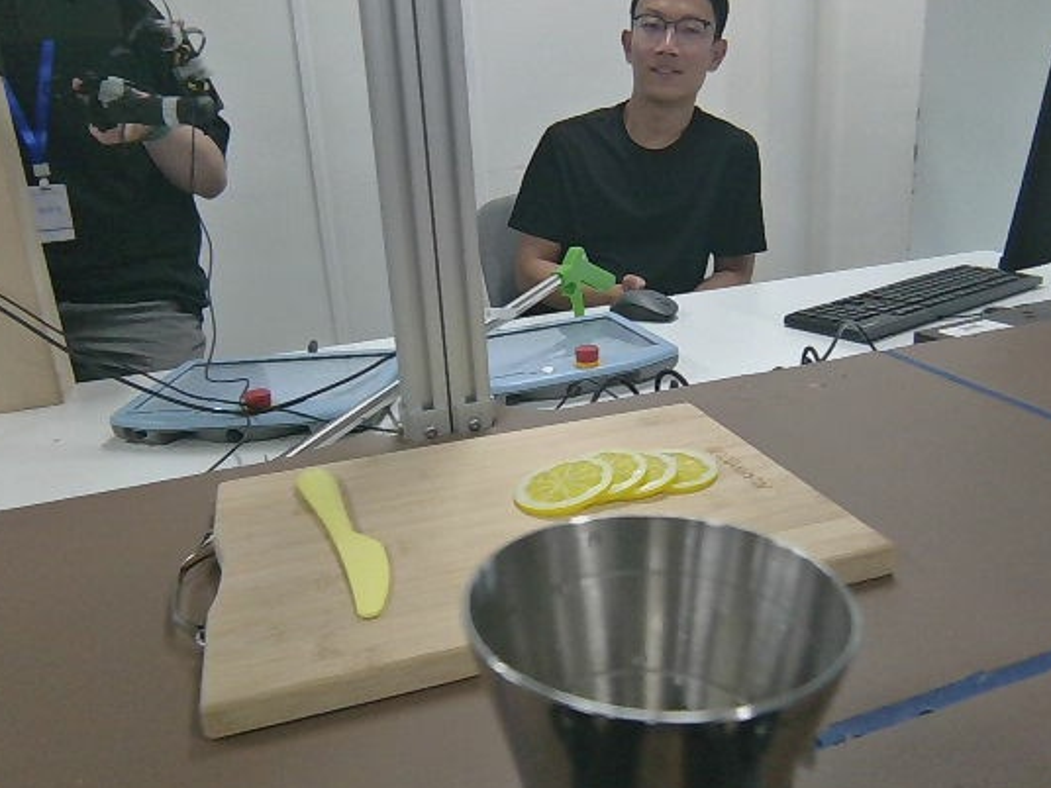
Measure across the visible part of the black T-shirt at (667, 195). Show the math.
Physical size ≈ 48.0 cm
Edge pixels: (536, 152), (763, 228)
Size in pixels = √((763 - 536)² + (228 - 152)²) = 239 px
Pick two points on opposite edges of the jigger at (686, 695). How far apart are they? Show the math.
Physical size ≈ 4.0 cm
Edge pixels: (491, 695), (832, 695)
Size in pixels = 832 - 491 = 341 px
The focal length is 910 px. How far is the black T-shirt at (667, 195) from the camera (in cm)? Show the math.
Depth = focal length × physical size / size in pixels = 910 × 48.0 / 239 = 182.8 cm
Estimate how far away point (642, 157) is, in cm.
177.4
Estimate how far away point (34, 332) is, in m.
1.096
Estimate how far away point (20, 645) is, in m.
0.448
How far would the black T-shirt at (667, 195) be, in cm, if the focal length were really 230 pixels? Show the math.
Depth = focal length × physical size / size in pixels = 230 × 48.0 / 239 = 46.2 cm
